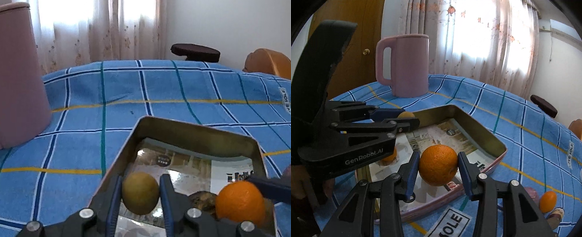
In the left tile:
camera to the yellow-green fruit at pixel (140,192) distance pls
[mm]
Approximately 103 millimeters.
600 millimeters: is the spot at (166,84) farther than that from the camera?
No.
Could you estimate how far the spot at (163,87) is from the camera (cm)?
Approximately 35.0 centimeters.
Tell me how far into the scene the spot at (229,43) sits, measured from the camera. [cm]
Approximately 211.6 centimeters.
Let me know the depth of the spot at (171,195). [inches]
Approximately 3.6 inches.
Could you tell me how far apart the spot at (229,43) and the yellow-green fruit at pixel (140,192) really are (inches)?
Approximately 101.1 inches.
